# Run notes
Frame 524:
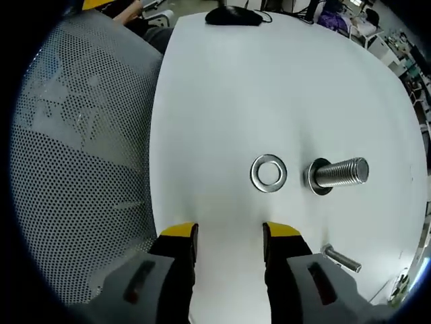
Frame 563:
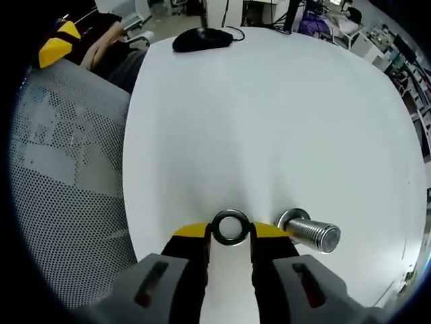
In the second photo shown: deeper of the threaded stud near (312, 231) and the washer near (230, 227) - the washer
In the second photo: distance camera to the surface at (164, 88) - 0.172 m
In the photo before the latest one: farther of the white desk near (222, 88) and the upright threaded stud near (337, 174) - the white desk
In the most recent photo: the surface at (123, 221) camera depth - 0.144 m
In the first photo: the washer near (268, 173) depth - 0.131 m
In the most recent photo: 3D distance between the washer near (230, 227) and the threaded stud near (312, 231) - 0.075 m
